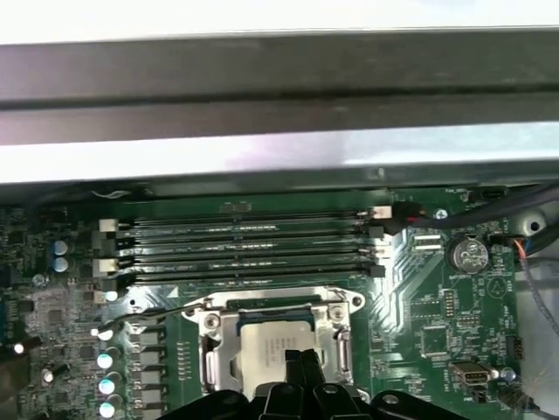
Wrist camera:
range to point column 238, row 346 - 0.19 metres
depth to the coin battery at column 466, row 254 - 0.19 metres
deeper object, the cpu cover at column 278, row 303 vs point column 260, row 46 - the cpu cover at column 278, row 303
relative depth point column 247, row 306 wrt point column 348, row 122 - 0.14 metres
distance from camera to point column 529, row 296 - 0.22 metres
point column 92, row 224 depth estimate - 0.19 metres
point column 43, row 210 depth from viewpoint - 0.19 metres
